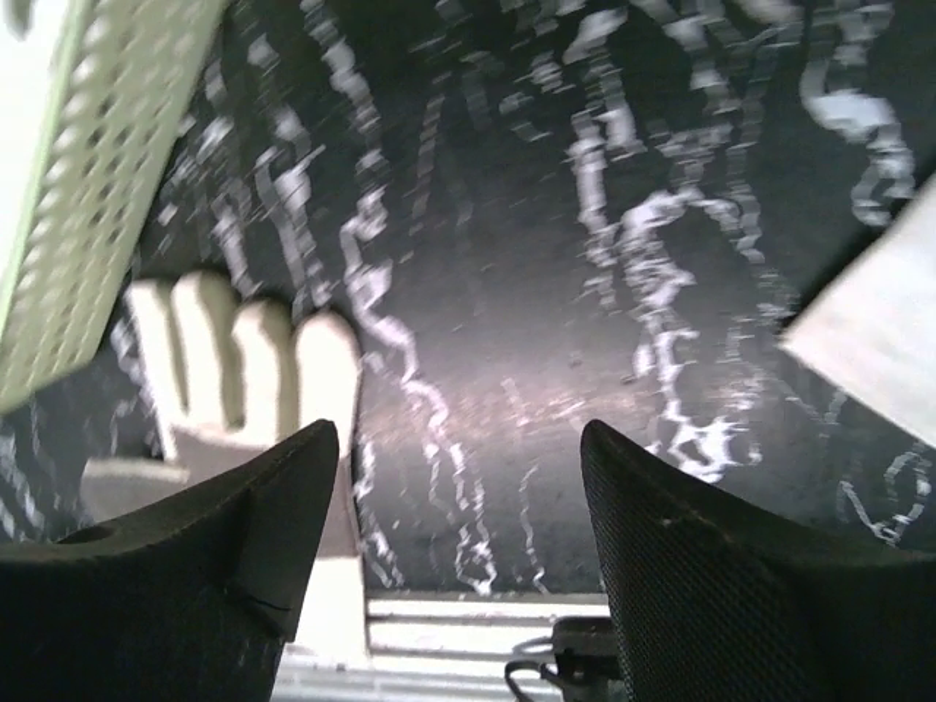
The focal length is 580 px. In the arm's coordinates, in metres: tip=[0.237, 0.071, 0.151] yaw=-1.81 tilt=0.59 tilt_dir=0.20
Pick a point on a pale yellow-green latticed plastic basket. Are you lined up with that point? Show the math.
Pale yellow-green latticed plastic basket: pixel (127, 57)
Where the gripper would land: (543, 306)
Offset right in the image ≈ -0.164 m
Offset up in the image ≈ 0.104 m
Image right, in the arm's axes = (cos(yaw), sin(yaw)) = (cos(-1.81), sin(-1.81)) = (-0.237, -0.972)
Image up, in the arm's axes = (-sin(yaw), cos(yaw)) = (0.972, -0.237)
Move = offset right * image right + offset up * image up = -0.164 * (-0.237, -0.972) + 0.104 * (0.972, -0.237) = (0.140, 0.135) m
New position = tip + move = (0.237, 0.071) + (0.140, 0.135) = (0.377, 0.206) m
Length of the move = sqrt(0.140^2 + 0.135^2) = 0.194 m
Lined up (within 0.02 m)? 0.194 >= 0.02, so no
